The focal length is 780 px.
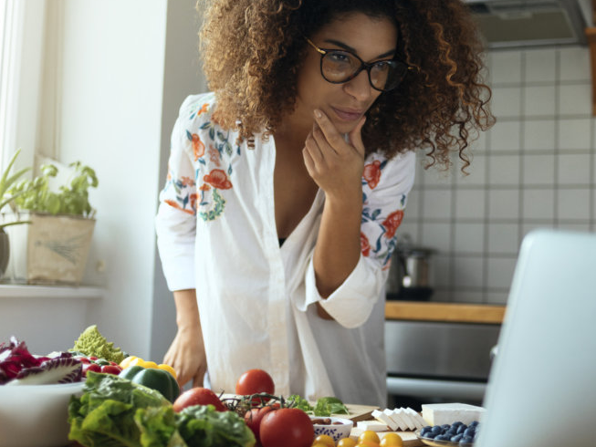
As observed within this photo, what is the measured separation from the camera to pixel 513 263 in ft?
9.44

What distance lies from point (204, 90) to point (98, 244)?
1.77 ft

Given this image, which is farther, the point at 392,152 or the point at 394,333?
the point at 394,333

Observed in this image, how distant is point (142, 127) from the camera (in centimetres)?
206

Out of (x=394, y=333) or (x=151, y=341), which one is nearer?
(x=151, y=341)

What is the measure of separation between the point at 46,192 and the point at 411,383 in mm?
1155

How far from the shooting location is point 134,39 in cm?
209

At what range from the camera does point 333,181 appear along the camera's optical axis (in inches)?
48.6

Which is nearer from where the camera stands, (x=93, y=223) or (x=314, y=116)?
(x=314, y=116)

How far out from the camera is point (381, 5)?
3.99 feet

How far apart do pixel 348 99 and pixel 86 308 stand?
1099 mm

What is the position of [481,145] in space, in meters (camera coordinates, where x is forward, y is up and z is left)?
(2.96, 0.30, -0.71)

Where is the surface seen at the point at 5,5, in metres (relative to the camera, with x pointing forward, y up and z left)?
(2.02, 0.55, 0.73)

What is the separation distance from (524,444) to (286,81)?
94 centimetres

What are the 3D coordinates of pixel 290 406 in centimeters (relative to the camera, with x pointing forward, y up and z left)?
(91, -21, 1)

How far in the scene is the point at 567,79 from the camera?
2.85 metres

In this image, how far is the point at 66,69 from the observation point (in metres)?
2.16

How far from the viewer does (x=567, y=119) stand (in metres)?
2.84

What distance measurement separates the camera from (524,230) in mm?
2877

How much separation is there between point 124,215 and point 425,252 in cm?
118

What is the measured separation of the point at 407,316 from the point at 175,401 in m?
1.65

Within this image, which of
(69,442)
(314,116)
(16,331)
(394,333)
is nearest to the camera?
(69,442)

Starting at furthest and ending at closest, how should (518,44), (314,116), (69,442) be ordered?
(518,44), (314,116), (69,442)
